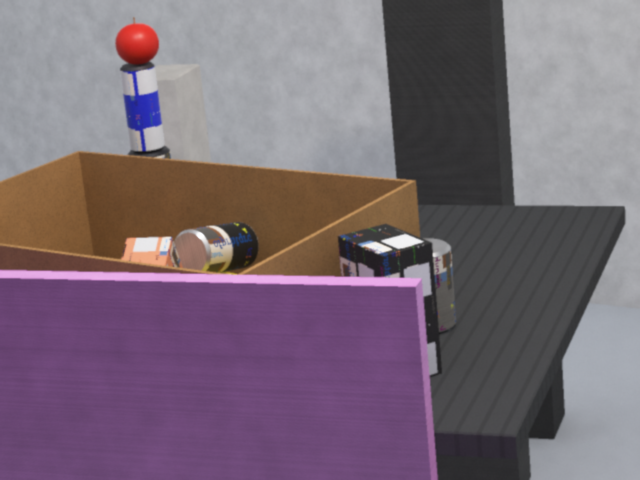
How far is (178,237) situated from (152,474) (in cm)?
76.0

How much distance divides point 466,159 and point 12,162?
2658 millimetres

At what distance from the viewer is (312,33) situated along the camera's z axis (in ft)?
15.522

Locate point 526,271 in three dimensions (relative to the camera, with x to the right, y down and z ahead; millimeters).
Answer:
(290, 44, 2286)

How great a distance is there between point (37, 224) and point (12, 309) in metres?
0.953

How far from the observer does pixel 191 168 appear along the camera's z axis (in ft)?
7.763

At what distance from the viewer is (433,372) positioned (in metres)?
1.957

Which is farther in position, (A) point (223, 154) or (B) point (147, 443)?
(A) point (223, 154)

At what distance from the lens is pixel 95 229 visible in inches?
99.00

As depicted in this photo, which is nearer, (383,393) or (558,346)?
(383,393)

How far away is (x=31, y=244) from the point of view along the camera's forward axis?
7.932 ft

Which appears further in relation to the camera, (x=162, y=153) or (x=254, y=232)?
(x=162, y=153)

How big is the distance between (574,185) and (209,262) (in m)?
2.395

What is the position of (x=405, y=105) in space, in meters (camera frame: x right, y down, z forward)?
(0.170, -0.268, 3.242)

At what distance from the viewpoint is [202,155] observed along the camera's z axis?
4.097 meters

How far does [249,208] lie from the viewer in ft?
7.638

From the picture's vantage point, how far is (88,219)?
8.256 ft
